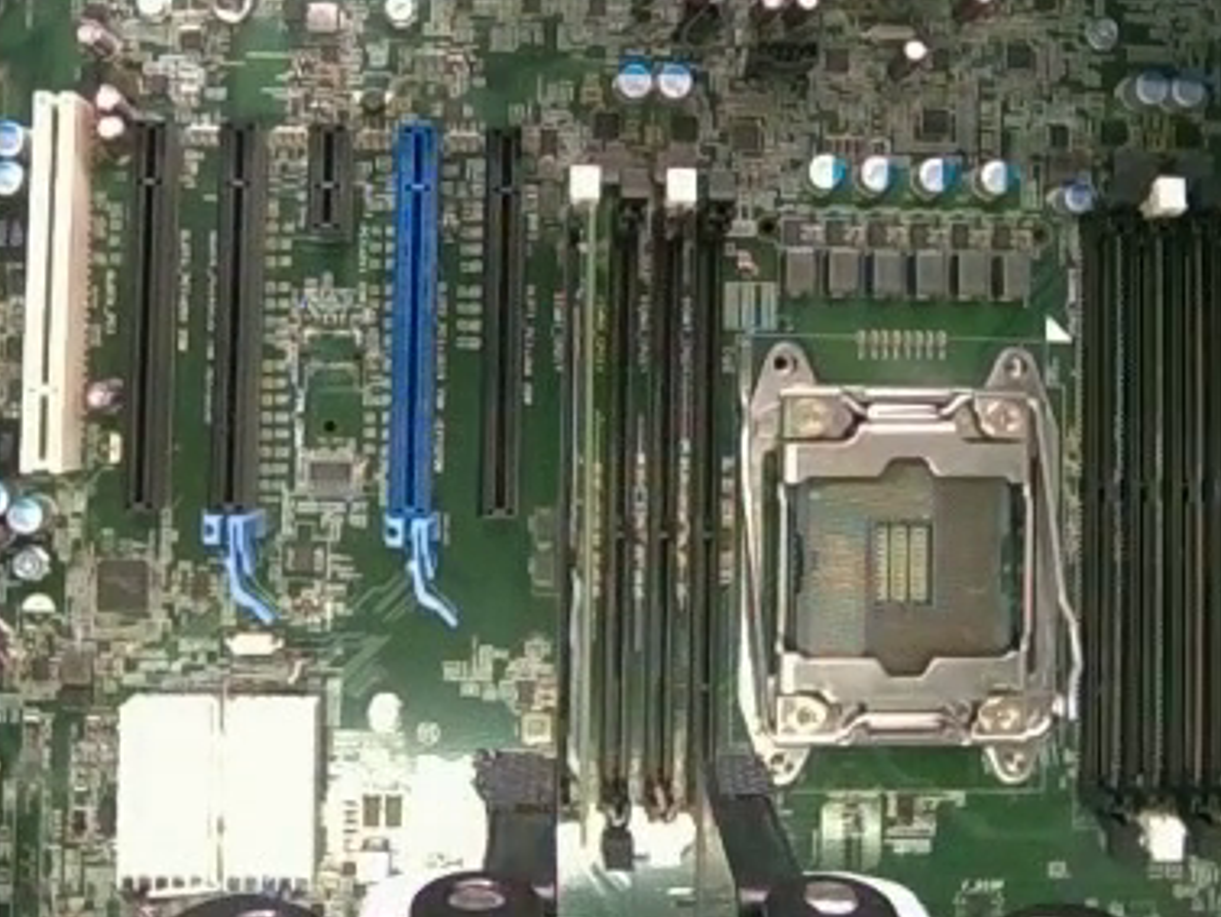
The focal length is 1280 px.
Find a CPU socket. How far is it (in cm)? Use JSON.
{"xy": [908, 617], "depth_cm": 30.6}
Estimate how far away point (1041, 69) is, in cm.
31.7
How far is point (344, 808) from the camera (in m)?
0.301
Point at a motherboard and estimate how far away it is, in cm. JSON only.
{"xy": [561, 364], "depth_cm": 30.8}
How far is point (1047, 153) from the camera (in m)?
0.315
